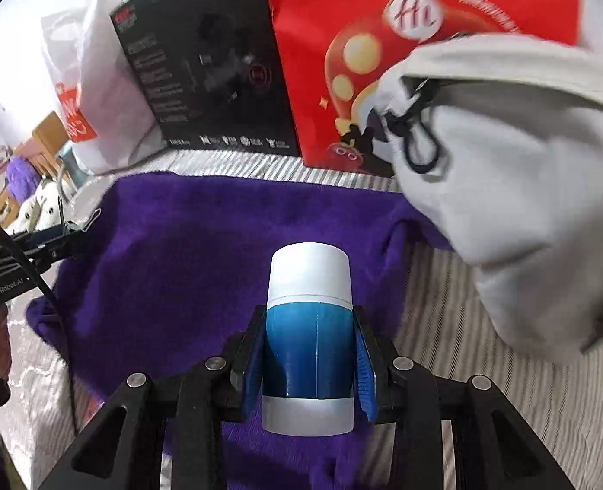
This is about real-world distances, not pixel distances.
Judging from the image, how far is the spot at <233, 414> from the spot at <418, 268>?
Close to 16.5 cm.
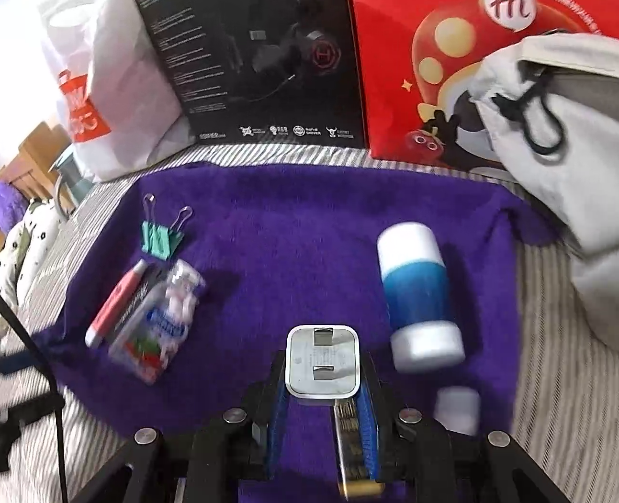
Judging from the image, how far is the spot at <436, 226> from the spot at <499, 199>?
Close to 4.7 cm.
